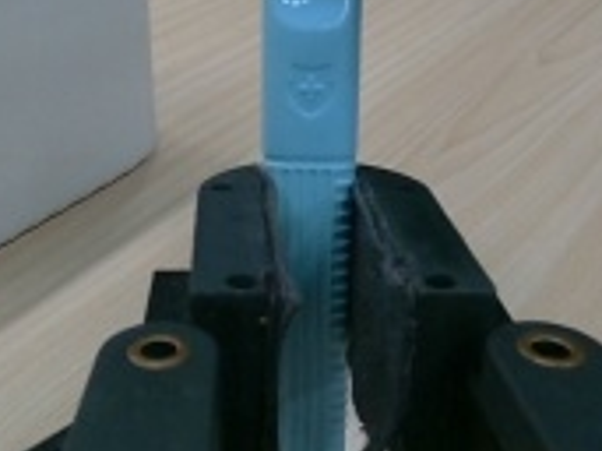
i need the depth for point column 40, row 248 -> 26.7 cm
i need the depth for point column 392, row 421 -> 8.0 cm
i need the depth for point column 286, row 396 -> 9.8 cm
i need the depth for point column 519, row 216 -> 29.2 cm
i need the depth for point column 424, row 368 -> 7.6 cm
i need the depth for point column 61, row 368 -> 22.7 cm
